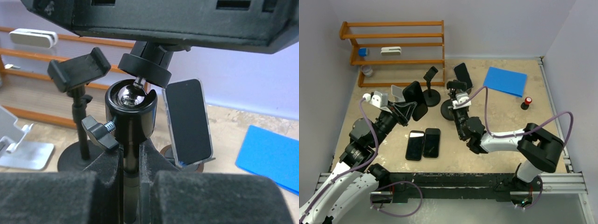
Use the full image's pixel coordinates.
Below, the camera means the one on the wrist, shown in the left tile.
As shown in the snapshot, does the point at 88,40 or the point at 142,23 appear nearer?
the point at 142,23

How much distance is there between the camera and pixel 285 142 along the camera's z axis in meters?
0.50

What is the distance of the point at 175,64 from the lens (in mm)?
577

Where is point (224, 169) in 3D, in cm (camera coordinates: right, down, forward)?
(15.2, 11.8, 42.5)

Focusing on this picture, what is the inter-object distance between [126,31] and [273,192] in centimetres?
6.0

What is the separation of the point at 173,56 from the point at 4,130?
0.43m

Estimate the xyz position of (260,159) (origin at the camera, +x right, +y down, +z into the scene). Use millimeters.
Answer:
(238, 102, 451)

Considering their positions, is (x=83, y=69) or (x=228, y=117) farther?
(x=228, y=117)

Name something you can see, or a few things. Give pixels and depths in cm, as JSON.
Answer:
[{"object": "phone stand", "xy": [130, 117], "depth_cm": 9.9}]

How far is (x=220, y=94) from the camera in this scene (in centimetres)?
60.7

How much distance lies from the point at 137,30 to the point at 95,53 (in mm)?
217

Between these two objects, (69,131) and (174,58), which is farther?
(174,58)

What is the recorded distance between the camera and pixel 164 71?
99 mm

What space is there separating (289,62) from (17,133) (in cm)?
63.5

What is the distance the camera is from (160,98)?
0.60 m

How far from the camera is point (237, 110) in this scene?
2.004ft

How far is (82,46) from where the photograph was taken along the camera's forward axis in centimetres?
49.0

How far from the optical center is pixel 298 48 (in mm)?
502
